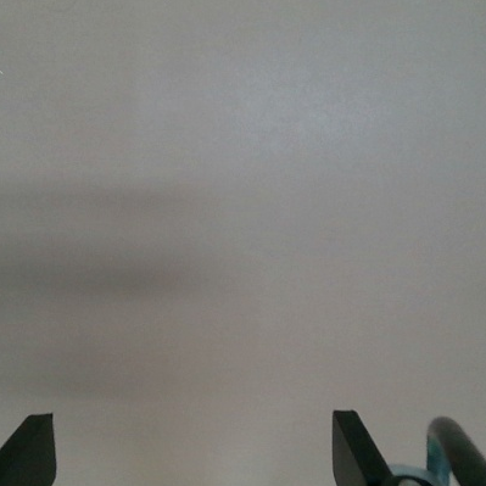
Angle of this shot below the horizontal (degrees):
78
